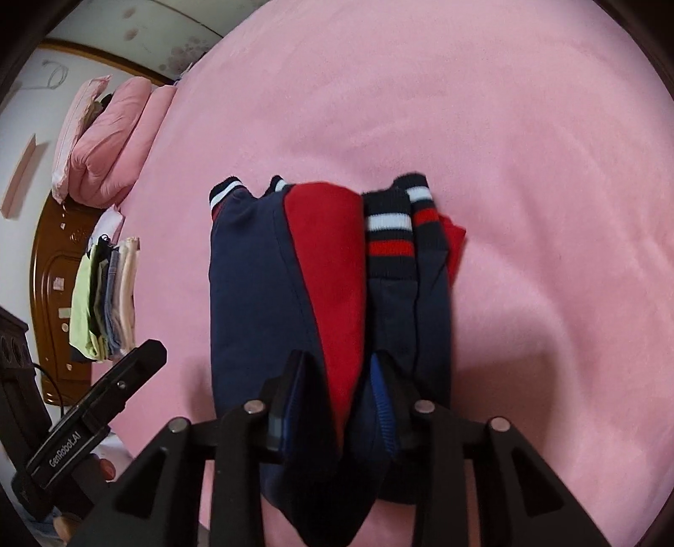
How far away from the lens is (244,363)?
0.125 meters

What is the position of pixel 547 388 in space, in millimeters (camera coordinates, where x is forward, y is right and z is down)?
(81, 97, 51)

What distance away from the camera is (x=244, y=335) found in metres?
0.127

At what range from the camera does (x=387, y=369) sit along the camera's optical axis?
91 millimetres

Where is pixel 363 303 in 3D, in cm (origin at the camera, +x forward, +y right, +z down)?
(10.7, 1.1, 1.2)

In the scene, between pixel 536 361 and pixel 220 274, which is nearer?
pixel 536 361

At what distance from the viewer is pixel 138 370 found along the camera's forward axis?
10.2cm

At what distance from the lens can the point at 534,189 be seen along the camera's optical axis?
101 millimetres

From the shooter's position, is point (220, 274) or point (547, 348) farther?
point (220, 274)

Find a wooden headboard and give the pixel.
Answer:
[54,261]

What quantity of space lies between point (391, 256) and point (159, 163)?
28.67 inches

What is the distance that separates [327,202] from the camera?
0.113m

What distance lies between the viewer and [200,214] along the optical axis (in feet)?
0.929

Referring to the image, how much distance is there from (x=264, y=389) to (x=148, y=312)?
15.97 inches

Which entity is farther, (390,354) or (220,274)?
(220,274)

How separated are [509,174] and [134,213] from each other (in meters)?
0.899

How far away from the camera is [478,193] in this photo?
0.387 ft

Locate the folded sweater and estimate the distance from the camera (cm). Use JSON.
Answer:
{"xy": [295, 274], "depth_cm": 11.2}

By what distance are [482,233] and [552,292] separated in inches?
1.81
